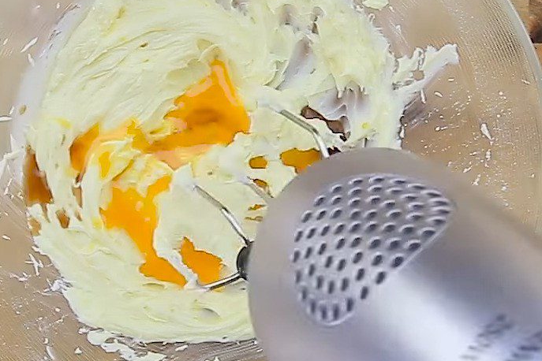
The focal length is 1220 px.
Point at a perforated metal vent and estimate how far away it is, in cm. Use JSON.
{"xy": [361, 240], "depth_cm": 37.9}
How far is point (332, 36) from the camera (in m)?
0.563
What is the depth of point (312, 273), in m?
0.381
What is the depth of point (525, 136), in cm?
52.5
